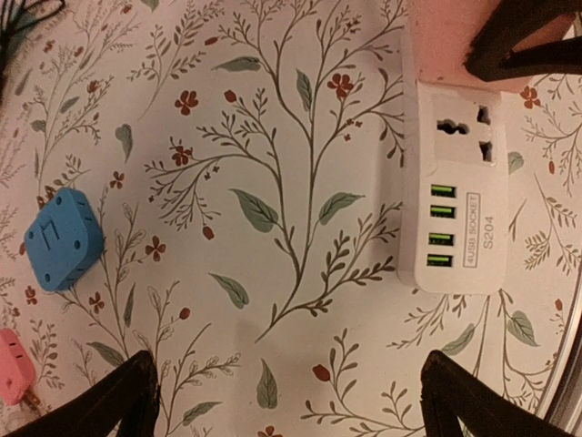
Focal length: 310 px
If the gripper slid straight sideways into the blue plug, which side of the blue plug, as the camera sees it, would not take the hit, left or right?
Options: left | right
left
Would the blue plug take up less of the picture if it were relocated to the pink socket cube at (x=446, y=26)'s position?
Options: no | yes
no
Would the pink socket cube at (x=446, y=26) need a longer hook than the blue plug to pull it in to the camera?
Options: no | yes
no
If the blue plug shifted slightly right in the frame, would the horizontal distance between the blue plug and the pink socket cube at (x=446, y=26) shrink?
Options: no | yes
yes
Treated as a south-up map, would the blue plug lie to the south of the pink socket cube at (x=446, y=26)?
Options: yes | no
no
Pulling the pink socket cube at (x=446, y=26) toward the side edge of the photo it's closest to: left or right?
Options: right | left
right
